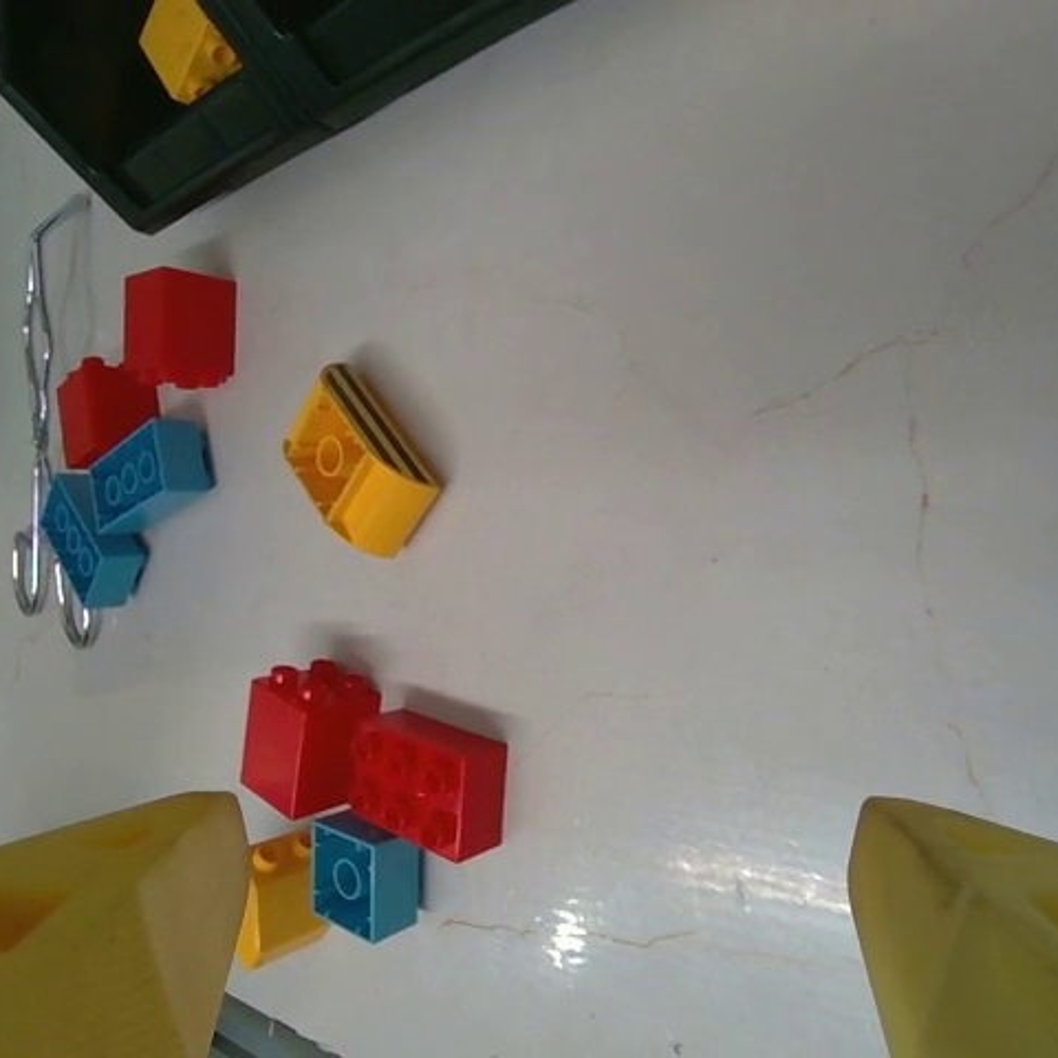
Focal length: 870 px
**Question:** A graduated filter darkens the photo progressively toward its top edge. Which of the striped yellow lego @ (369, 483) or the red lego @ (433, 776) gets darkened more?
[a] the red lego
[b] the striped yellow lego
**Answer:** b

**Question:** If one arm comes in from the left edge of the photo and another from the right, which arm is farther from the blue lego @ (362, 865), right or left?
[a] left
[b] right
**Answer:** b

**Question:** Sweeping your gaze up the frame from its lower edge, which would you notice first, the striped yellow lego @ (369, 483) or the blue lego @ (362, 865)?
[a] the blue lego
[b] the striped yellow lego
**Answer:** a

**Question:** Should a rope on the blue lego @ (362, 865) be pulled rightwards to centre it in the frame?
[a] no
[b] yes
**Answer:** b

